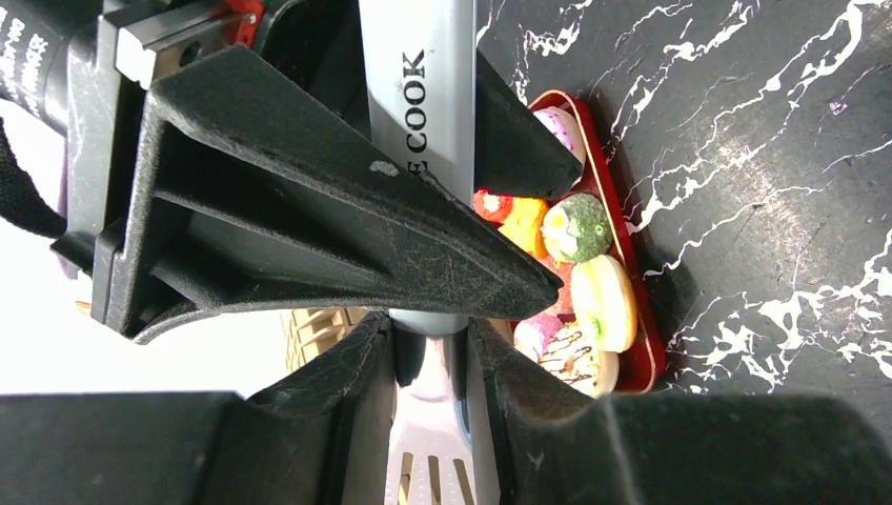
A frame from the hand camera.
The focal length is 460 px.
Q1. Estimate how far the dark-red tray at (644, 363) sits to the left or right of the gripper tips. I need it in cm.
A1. Roughly 15 cm right.

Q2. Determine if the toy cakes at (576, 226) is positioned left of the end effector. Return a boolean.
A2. false

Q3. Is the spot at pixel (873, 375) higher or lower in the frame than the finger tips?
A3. The spot at pixel (873, 375) is lower in the frame.

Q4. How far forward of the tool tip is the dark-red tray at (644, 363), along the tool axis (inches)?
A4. The dark-red tray at (644, 363): 3 in.

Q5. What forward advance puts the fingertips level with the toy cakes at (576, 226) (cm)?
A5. About 15 cm.

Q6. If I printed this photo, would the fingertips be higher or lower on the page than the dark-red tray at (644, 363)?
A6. The fingertips are higher in the photo.

